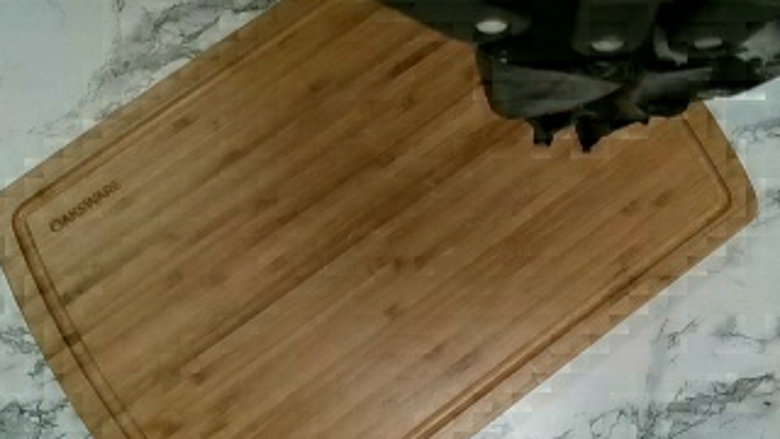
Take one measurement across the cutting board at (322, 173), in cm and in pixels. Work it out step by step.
Real size ≈ 29.2 cm
Edge pixels: (222, 44), (503, 409)
Size in pixels = sqrt((503 - 222)^2 + (409 - 44)^2) = 461 px
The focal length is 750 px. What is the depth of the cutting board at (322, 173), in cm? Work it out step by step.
Distance = focal length * real size / size in pixels = 750 * 29.2 / 461 = 47.5 cm
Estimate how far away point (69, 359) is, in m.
0.455
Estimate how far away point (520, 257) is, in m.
0.462
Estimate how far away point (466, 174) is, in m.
0.470
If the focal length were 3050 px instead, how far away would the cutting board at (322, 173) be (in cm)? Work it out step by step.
Distance = focal length * real size / size in pixels = 3050 * 29.2 / 461 = 193.2 cm
